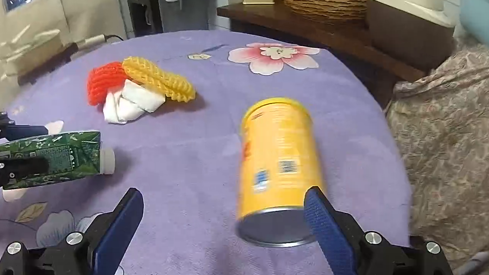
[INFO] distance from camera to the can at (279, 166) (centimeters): 16.1
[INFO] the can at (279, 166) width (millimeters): 62
